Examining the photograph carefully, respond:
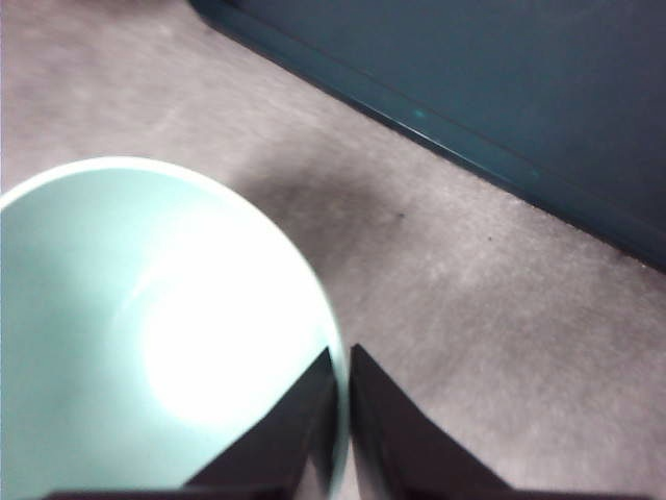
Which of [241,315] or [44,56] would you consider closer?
[241,315]

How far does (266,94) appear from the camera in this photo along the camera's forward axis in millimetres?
201

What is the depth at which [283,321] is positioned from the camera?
0.157 m

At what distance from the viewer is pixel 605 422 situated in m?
0.162

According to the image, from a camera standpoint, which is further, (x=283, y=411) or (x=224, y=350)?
(x=224, y=350)

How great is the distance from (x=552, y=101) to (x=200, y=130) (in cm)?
14.3

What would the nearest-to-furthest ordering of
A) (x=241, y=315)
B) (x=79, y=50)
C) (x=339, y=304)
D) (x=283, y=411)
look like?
1. (x=283, y=411)
2. (x=241, y=315)
3. (x=339, y=304)
4. (x=79, y=50)

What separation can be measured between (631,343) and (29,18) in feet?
0.983

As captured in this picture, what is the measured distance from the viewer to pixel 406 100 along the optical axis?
0.186 metres

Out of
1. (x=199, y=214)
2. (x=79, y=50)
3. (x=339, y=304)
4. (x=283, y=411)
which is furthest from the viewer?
(x=79, y=50)

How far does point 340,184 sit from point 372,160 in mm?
16

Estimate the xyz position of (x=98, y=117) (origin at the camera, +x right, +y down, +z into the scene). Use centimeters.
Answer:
(-11.0, -6.0, 21.4)

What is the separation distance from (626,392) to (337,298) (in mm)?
106

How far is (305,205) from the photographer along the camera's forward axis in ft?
0.627

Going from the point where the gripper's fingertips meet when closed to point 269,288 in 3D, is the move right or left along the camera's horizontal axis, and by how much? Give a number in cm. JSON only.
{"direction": "left", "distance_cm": 2.5}

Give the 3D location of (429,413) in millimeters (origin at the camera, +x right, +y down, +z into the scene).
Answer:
(32, 60, 172)

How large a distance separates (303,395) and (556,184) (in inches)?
4.95

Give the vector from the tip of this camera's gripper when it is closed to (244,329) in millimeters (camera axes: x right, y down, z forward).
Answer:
(-34, -2, 38)

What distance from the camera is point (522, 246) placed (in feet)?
0.572

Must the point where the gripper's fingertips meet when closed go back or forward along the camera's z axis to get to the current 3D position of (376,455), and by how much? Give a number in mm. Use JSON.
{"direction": "back", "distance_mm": 40}

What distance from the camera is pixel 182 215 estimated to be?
13.8 centimetres

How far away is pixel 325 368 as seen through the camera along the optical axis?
0.351 feet

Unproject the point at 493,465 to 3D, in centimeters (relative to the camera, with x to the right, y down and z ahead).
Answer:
(5.4, 7.6, 16.6)

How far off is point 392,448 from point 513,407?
10.9 centimetres

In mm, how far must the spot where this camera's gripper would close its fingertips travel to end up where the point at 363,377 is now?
22

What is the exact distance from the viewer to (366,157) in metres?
0.189
